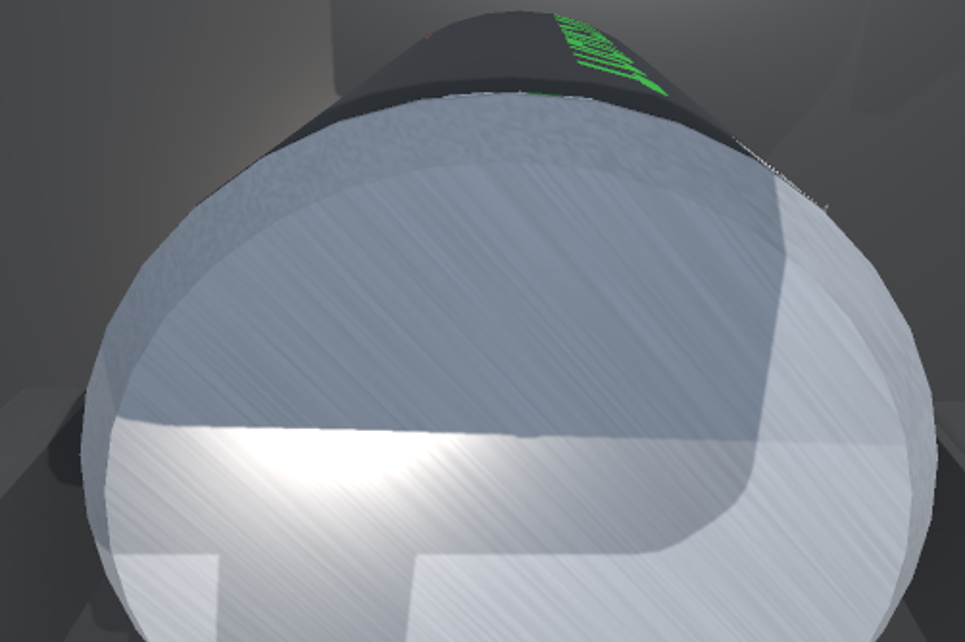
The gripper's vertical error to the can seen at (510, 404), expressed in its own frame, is 2.1 cm up.
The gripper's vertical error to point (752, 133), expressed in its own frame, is 1.4 cm up.
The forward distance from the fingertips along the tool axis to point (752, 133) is 9.1 cm.
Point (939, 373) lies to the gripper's right.
